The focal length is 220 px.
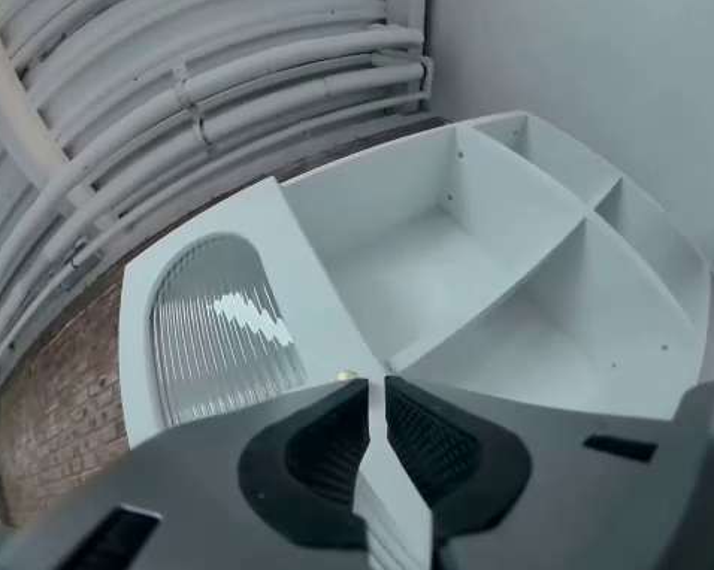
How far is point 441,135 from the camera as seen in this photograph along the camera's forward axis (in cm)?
38.9

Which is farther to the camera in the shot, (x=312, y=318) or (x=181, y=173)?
(x=181, y=173)

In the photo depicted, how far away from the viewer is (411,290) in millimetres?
479

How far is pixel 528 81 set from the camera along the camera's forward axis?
53.0 cm

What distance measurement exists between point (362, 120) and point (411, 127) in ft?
0.895

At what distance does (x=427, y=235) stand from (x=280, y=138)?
27.83 inches

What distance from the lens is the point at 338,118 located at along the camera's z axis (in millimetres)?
803

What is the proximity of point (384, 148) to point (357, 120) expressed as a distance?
903 millimetres

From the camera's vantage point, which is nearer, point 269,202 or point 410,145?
point 269,202

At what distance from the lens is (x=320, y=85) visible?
65.2 centimetres

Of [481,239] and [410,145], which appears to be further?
[481,239]

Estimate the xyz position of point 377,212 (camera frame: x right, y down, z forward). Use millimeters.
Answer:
(44, -162, 486)

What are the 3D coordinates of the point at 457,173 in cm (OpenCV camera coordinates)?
(23.5, -26.0, 45.8)

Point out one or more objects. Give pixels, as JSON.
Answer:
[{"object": "knob", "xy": [347, 375]}]

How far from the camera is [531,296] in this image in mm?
436

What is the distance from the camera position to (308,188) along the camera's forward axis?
14.03 inches

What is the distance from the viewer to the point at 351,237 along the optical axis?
0.507 meters

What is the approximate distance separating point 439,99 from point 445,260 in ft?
3.624
